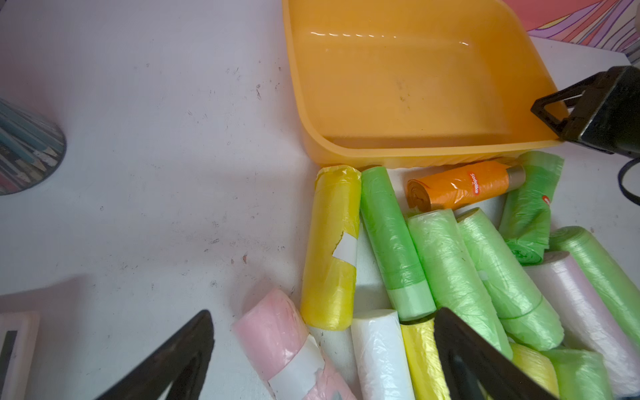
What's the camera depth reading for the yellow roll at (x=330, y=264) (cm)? approximately 20.0 centimetres
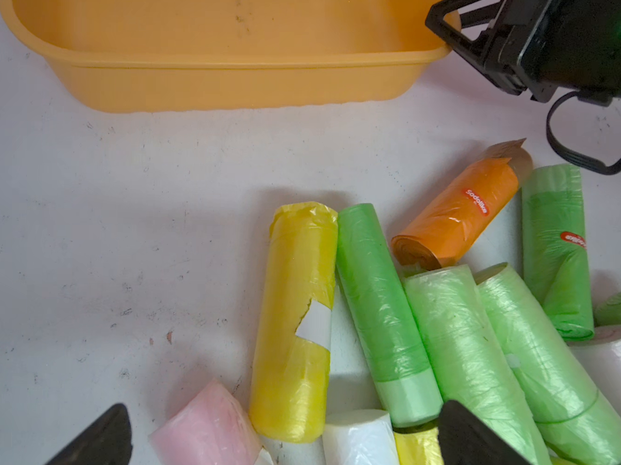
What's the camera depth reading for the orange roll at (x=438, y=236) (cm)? approximately 23.7 centimetres
